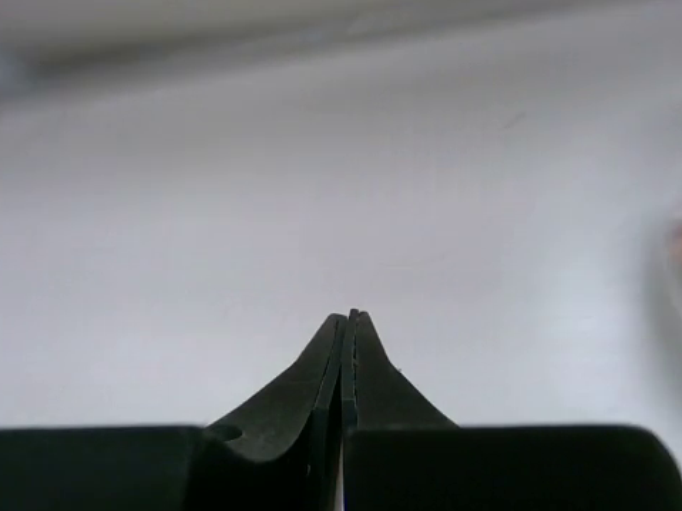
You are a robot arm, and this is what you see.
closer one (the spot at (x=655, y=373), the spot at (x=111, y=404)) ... spot at (x=655, y=373)
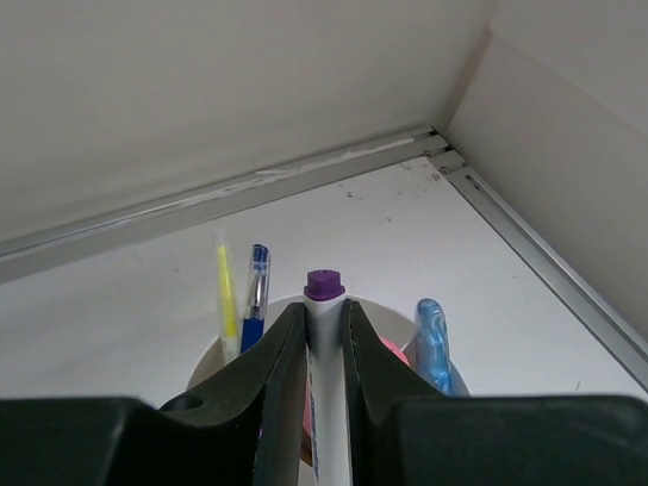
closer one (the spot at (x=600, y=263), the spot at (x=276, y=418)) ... spot at (x=276, y=418)
